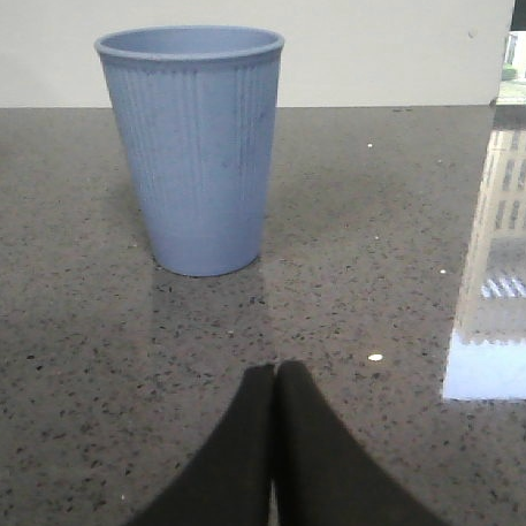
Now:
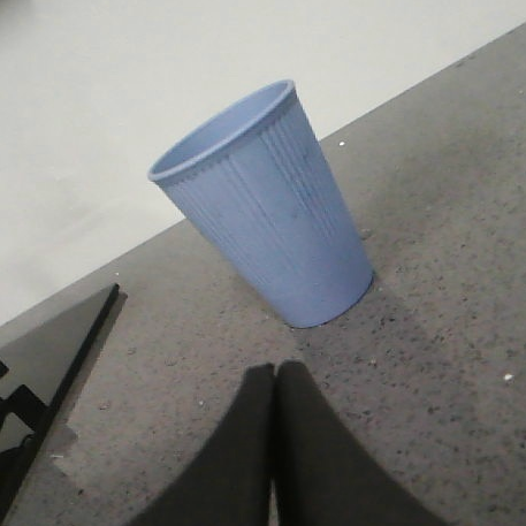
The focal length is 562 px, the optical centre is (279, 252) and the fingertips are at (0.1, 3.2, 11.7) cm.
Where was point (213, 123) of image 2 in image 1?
[191, 32]
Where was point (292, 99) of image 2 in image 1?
[276, 55]
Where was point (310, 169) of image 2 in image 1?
[259, 129]
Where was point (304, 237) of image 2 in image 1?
[223, 188]
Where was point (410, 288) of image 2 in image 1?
[288, 282]
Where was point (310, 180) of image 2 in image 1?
[255, 139]
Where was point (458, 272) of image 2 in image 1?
[336, 287]
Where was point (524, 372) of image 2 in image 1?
[364, 397]
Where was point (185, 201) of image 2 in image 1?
[125, 92]
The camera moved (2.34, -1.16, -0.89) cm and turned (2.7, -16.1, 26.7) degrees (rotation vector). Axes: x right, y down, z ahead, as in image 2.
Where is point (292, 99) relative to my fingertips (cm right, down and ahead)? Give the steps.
In image 1: (276, 55)
Lens distortion: small
With the camera's turn undone = (276, 55) rotated by (-2.7, 16.1, -26.7) degrees = (347, 67)
Shift in x = 347 - 292 = 55 px
Pixels from centre = 347 - 279 = 68 px
Depth = (focal length * move right - pixels from centre * move ahead) / shift = (562 * 2.34 - 68 * (-0.89)) / 55 = (1315.08 - (-60.52)) / 55 = 1375.6 / 55 = 25.0 cm
Right of the camera = (x - centre x) * depth / focal length = (292 - 279) * 25.0 / 562 = 0.6 cm
Down from the camera = (y - centre y) * depth / focal length = (99 - 252) * 25.0 / 562 = -6.8 cm
Offset = (right, down, depth) - fingertips = (0.6, -6.8, 25.0) - (0.1, 3.2, 11.7) = (0.5, -10.0, 13.3) cm
If I closed now, would that point be between the fingertips? no
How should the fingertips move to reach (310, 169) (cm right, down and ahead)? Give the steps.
In image 1: (259, 129)
Lens distortion: small
With the camera's turn undone = (259, 129) rotated by (-2.7, 16.1, -26.7) degrees = (365, 140)
Shift in x = 365 - 310 = 55 px
Pixels from centre = 365 - 279 = 86 px
Depth = (focal length * move right - pixels from centre * move ahead) / shift = (562 * 2.34 - 86 * (-0.89)) / 55 = (1315.08 - (-76.54)) / 55 = 1391.62 / 55 = 25.3 cm
Right of the camera = (x - centre x) * depth / focal length = (310 - 279) * 25.3 / 562 = 1.4 cm
Down from the camera = (y - centre y) * depth / focal length = (169 - 252) * 25.3 / 562 = -3.7 cm
Offset = (right, down, depth) - fingertips = (1.4, -3.7, 25.3) - (0.1, 3.2, 11.7) = (1.3, -6.9, 13.6) cm
If I closed now, would that point be between the fingertips? no
